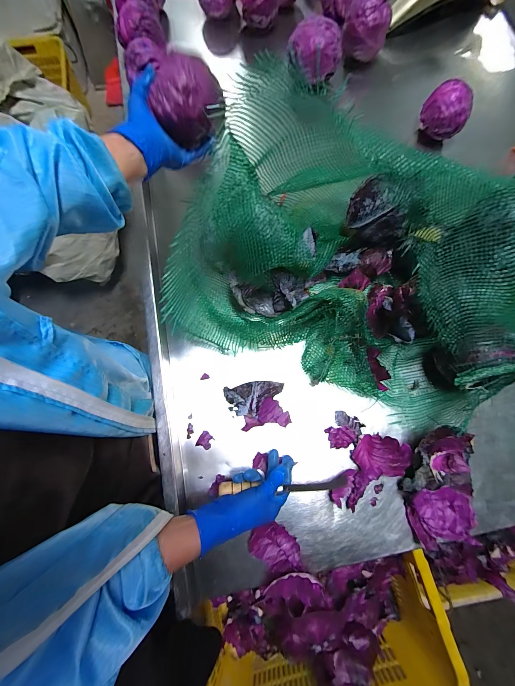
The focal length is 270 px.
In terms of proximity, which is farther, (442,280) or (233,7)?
(233,7)

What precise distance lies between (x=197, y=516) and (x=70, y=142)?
1.621 ft

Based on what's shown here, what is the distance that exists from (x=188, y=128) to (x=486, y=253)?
0.491 metres

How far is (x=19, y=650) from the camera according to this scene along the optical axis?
0.576 feet

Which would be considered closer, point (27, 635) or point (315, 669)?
point (27, 635)

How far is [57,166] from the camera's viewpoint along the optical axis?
0.340 metres

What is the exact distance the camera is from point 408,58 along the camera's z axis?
83.9cm

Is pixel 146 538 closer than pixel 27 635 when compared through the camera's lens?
No

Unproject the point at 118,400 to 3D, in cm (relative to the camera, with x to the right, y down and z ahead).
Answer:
(-16.4, 7.2, 31.5)

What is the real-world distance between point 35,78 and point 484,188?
161.5 cm

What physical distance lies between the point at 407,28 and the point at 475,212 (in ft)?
2.497

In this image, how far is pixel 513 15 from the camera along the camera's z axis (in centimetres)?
81.1

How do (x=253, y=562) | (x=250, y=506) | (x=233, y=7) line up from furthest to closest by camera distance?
1. (x=233, y=7)
2. (x=253, y=562)
3. (x=250, y=506)

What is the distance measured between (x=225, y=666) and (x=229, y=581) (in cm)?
65.5

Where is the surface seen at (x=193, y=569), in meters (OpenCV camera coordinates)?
(-0.104, 0.370, 0.406)

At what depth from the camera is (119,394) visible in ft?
1.055

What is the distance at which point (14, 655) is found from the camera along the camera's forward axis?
17.3 cm

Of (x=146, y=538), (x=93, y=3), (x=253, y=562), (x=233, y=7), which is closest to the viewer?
(x=146, y=538)

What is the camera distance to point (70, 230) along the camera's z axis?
16.11 inches

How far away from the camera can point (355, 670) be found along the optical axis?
1.676 ft

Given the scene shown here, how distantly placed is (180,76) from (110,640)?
27.54 inches

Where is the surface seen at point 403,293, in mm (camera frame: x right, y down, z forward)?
(263, -83, 485)

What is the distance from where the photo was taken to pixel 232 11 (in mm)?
773
